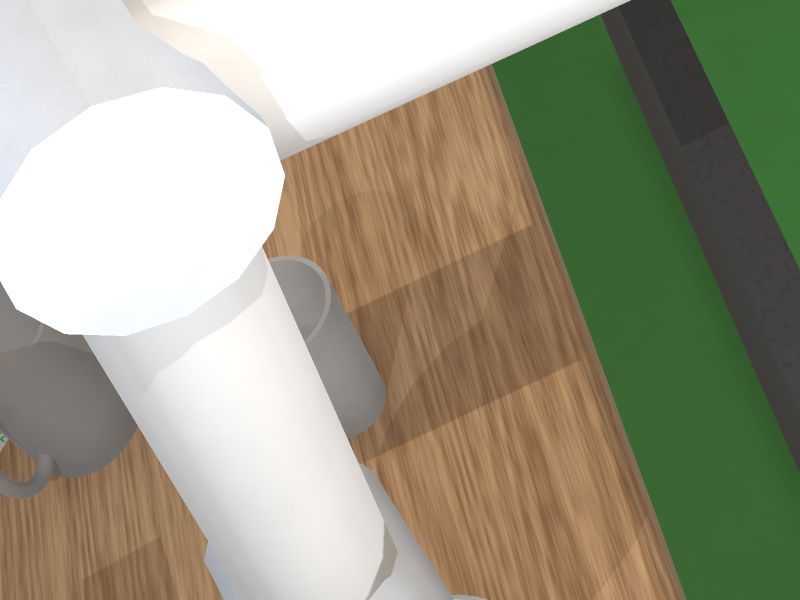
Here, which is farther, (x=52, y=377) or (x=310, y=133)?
(x=52, y=377)

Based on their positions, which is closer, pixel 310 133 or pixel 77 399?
pixel 310 133

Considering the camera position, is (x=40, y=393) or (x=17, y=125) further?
(x=40, y=393)

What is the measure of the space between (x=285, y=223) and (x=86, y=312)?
591 mm

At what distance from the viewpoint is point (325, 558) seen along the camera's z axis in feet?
2.068

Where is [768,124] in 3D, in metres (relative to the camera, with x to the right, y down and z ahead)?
(0.460, -0.219, 2.078)

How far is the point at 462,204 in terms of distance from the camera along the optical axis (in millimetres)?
1015

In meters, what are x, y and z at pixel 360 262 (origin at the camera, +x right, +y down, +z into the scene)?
(-0.024, -0.023, 1.021)

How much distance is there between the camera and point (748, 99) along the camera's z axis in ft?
6.924

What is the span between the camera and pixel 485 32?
467 millimetres

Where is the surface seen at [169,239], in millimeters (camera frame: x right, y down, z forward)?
(-65, -17, 471)

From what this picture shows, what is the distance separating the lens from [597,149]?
2.160 m

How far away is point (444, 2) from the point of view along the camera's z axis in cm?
45.8

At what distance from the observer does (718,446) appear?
73.44 inches

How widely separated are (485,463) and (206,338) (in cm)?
40.8

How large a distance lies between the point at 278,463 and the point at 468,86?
53.0 cm

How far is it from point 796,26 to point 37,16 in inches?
71.44

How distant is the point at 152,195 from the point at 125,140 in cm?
2.2

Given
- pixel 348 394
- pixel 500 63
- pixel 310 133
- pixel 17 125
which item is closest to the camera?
pixel 17 125

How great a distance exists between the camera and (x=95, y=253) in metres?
0.461

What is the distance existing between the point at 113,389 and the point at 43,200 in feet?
1.859

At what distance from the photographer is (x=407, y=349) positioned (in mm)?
972

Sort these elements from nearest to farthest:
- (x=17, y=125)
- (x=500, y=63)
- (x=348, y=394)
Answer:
1. (x=17, y=125)
2. (x=348, y=394)
3. (x=500, y=63)
